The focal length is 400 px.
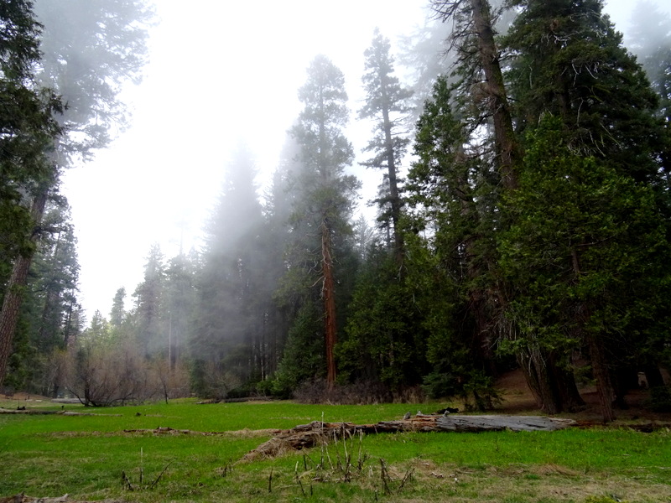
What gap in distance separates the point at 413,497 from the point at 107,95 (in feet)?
85.6

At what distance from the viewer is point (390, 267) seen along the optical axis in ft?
77.9

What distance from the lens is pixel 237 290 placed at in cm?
3859

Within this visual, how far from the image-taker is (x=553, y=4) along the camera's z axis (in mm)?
13500

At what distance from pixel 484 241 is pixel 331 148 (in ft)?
63.7

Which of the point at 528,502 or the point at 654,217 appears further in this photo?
the point at 654,217

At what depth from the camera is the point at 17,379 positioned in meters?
28.1

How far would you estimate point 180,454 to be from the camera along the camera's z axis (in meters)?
8.09

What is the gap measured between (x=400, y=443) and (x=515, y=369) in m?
19.2

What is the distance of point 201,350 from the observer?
120 feet

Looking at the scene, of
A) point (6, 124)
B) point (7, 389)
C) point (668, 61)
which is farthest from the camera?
point (7, 389)

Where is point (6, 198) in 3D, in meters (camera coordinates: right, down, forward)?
(-8.06, -1.30, 9.89)

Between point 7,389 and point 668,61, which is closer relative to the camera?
point 668,61

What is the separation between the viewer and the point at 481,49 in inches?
521

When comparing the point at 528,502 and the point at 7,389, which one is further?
the point at 7,389

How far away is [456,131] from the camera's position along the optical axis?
13.7 meters

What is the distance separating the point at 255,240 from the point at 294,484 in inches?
1394

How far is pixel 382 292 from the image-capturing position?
75.6 feet

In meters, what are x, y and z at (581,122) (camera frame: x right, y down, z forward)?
(7.32, -3.83, 12.01)

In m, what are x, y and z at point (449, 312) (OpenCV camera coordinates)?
(4.51, 2.40, 15.93)

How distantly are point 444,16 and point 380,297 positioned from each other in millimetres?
14096

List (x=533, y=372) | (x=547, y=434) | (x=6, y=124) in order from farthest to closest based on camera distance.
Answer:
(x=533, y=372) > (x=6, y=124) > (x=547, y=434)

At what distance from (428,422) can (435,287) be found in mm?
6788
